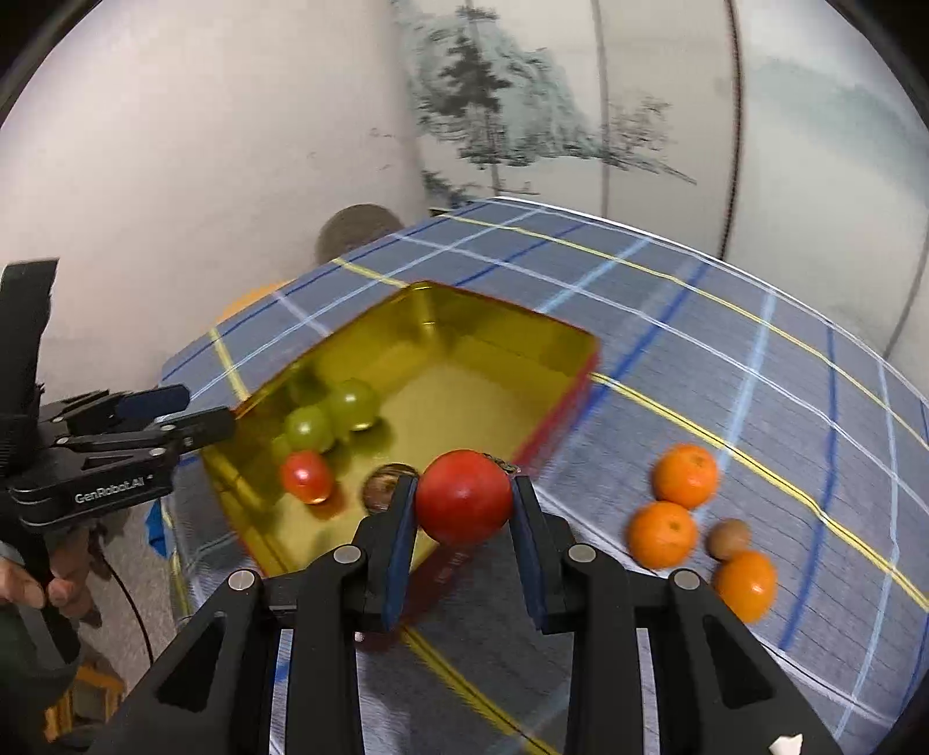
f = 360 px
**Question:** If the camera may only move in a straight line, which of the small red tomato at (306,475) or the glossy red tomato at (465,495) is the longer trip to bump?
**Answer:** the small red tomato

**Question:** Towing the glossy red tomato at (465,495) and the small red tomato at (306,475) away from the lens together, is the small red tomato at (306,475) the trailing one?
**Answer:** no

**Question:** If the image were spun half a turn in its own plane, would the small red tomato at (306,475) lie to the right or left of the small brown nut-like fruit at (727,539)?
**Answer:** right

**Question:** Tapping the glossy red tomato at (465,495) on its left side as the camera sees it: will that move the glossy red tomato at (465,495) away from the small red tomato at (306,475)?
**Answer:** yes

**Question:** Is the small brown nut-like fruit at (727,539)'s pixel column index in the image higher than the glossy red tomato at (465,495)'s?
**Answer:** yes

